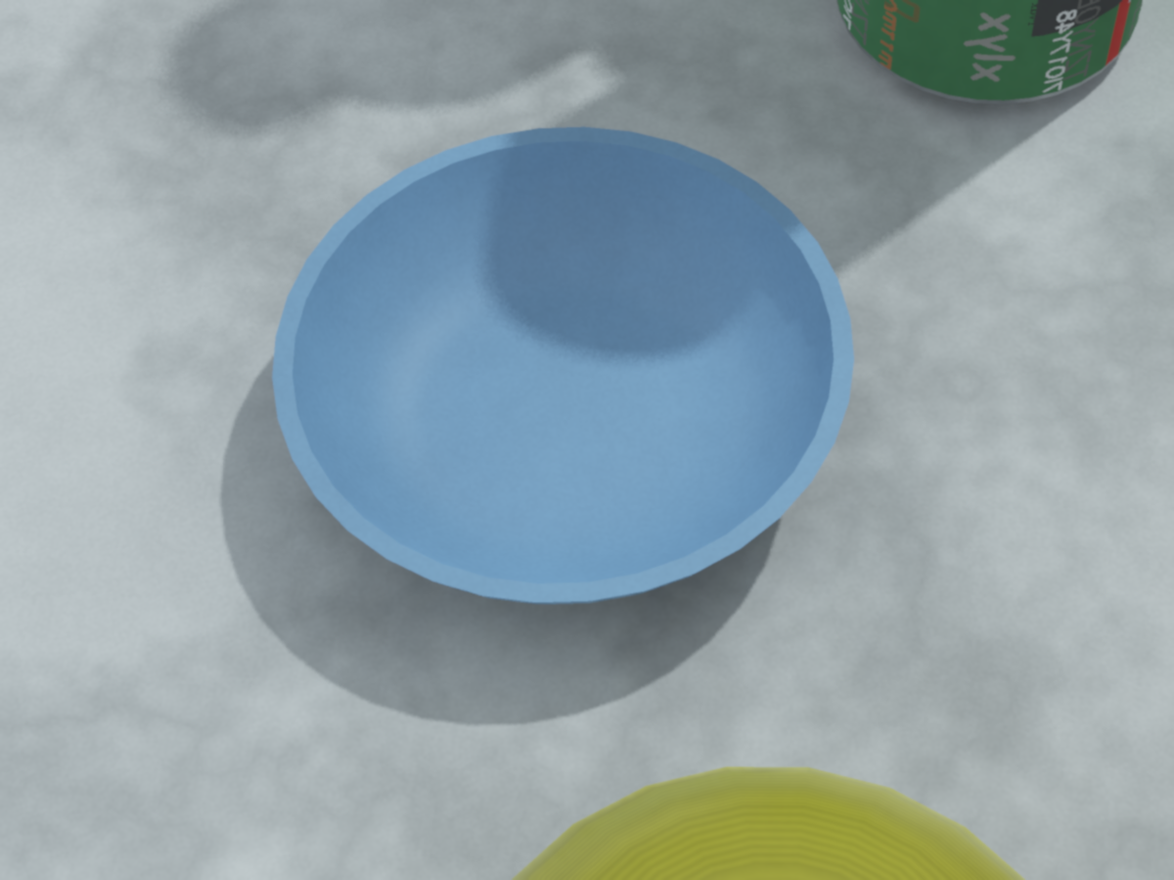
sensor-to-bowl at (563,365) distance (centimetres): 35.0
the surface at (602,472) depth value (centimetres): 33.9
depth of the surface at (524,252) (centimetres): 35.9
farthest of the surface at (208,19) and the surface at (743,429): surface at (208,19)
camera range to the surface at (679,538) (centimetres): 32.8
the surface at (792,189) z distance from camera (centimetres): 37.3
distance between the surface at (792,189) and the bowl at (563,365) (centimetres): 5.4
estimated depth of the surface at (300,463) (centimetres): 32.3
